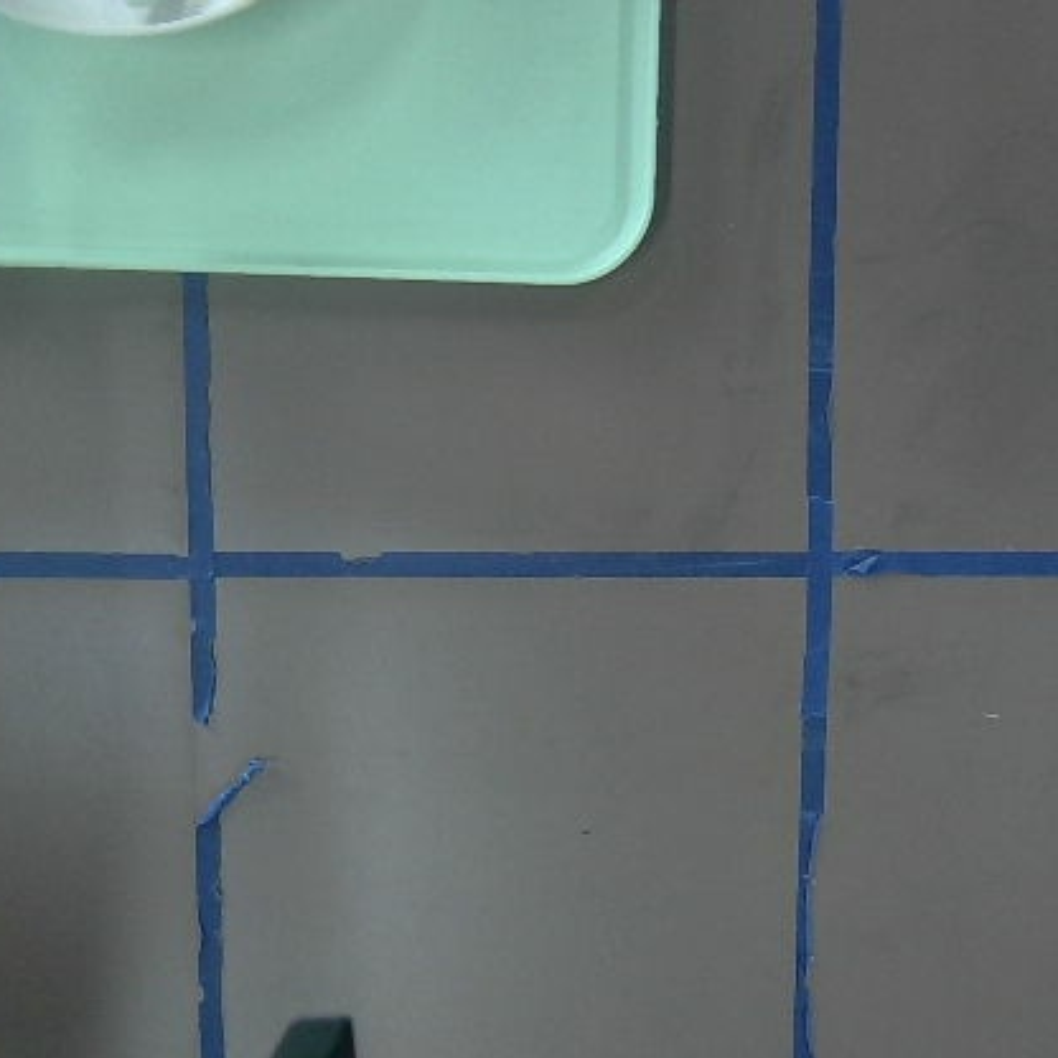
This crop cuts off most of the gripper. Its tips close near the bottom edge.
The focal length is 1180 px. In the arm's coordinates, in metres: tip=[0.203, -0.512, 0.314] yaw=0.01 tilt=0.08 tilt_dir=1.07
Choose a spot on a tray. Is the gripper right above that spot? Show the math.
Tray: pixel (296, 138)
Going straight down, the gripper lands at: (626, 735)
Error right in the image ≈ -0.120 m
Error up in the image ≈ 0.233 m
Image right, in the arm's axes = (cos(yaw), sin(yaw)) = (cos(0.01), sin(0.01)) = (1.000, 0.010)
Image up, in the arm's axes = (-sin(yaw), cos(yaw)) = (-0.010, 1.000)
Move = error right × image right + error up × image up = -0.120 × (1.000, 0.010) + 0.233 × (-0.010, 1.000) = (-0.122, 0.232) m
New position = tip + move = (0.203, -0.512) + (-0.122, 0.232) = (0.081, -0.280) m
Length of the move = √((-0.122)² + 0.232²) = 0.262 m
Lined up (within 0.02 m)? 0.262 ≥ 0.02, so no
